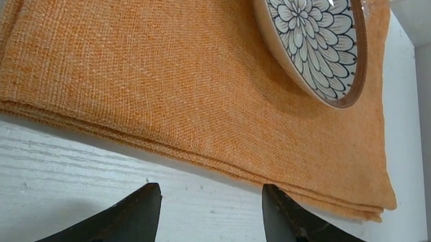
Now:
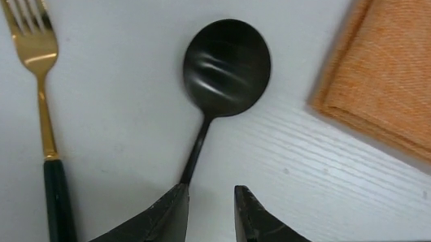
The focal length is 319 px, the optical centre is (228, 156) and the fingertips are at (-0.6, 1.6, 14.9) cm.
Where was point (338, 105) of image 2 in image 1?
[14, 97]
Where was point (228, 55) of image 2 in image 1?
out of view
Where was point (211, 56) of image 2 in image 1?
out of view
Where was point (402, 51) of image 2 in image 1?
[86, 29]
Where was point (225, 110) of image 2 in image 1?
out of view
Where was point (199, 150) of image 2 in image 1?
out of view
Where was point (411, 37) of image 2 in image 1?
[93, 13]
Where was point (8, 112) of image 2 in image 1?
out of view
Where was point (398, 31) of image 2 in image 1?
[75, 3]
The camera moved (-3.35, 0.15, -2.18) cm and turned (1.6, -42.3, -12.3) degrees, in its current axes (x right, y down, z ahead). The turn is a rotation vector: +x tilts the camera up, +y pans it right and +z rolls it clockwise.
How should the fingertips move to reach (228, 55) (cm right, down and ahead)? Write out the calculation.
In image 1: out of view, so can't triangulate
Estimated depth ≈ 17.6 cm
Right of the camera = (x - centre x) × depth / focal length = (228 - 228) × 17.6 / 319 = 0.0 cm
Down from the camera = (y - centre y) × depth / focal length = (55 - 156) × 17.6 / 319 = -5.6 cm
Offset = (right, down, depth) - fingertips = (0.0, -5.6, 17.6) - (-0.6, 1.6, 14.9) = (0.6, -7.2, 2.7) cm
Between the fingers? no
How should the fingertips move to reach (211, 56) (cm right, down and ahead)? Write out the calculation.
In image 1: out of view, so can't triangulate
Estimated depth ≈ 17.6 cm
Right of the camera = (x - centre x) × depth / focal length = (211 - 228) × 17.6 / 319 = -0.9 cm
Down from the camera = (y - centre y) × depth / focal length = (56 - 156) × 17.6 / 319 = -5.5 cm
Offset = (right, down, depth) - fingertips = (-0.9, -5.5, 17.6) - (-0.6, 1.6, 14.9) = (-0.3, -7.1, 2.7) cm
Between the fingers? no
